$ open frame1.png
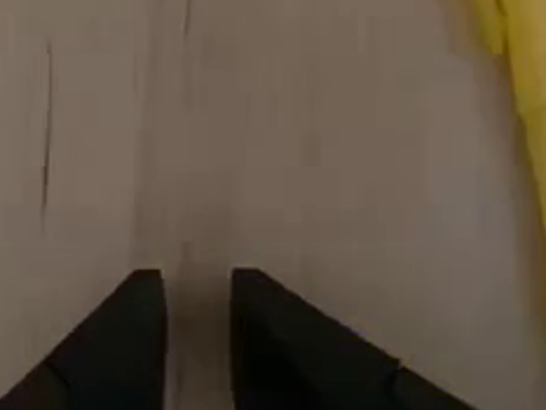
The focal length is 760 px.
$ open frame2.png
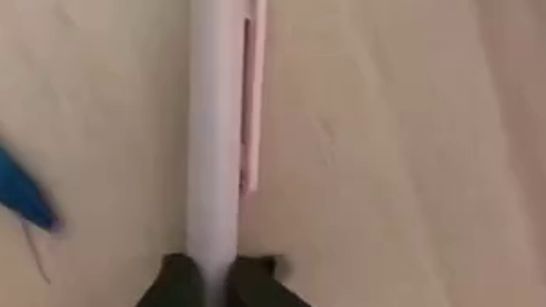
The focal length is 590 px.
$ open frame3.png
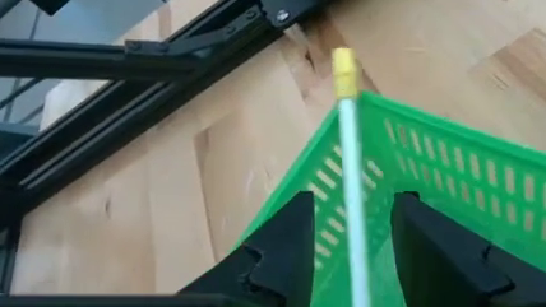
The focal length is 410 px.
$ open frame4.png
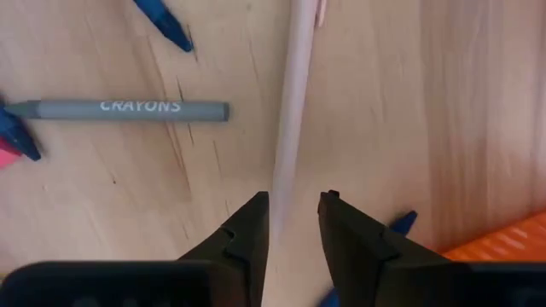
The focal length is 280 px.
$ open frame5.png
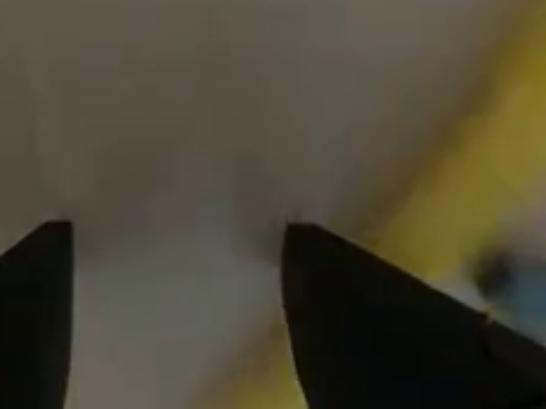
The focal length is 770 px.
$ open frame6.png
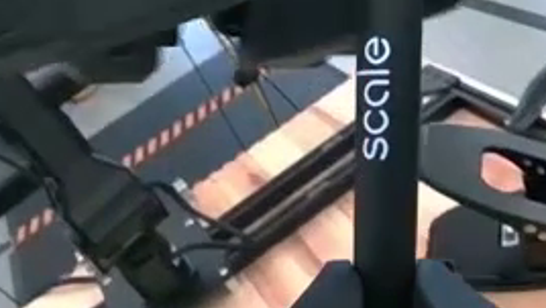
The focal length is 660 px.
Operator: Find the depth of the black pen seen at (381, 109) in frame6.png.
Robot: About 3.8 in.
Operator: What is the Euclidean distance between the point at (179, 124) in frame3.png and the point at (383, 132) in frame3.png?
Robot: About 8.3 in.
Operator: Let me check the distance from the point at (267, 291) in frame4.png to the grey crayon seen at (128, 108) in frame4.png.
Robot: About 4.4 in.
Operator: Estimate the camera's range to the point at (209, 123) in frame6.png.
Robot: About 105.0 in.
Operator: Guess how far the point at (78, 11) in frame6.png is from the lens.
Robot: About 4.0 in.
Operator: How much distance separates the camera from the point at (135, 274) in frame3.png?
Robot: About 11.6 in.
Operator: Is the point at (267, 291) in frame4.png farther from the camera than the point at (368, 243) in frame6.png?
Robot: Yes.
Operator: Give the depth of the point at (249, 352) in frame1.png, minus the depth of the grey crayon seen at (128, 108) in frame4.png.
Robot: -0.8 in.
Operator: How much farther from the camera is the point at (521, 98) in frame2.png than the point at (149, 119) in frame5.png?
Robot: 0.8 in.
